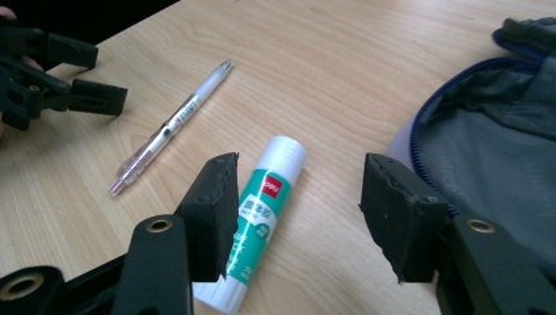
Between the spot at pixel [203, 192] and the glue stick seen at [256, 222], the one that lies farther from the camera is the glue stick seen at [256, 222].
The spot at pixel [258, 171] appears at a camera distance of 157 mm.
In camera coordinates, the spot at pixel [109, 141] has a depth of 226 mm.
The spot at pixel [147, 126] lies at roughly 229 mm from the camera.
The camera's distance to the spot at pixel [16, 113] comes out to 183 mm.
A string stretched from the spot at pixel [258, 171] to the glue stick seen at [256, 222] would measure 29 mm.
The camera is separated from the spot at pixel [554, 103] by 164 mm.
Seen from the camera, the spot at pixel [198, 127] lies at a depth of 220 mm.
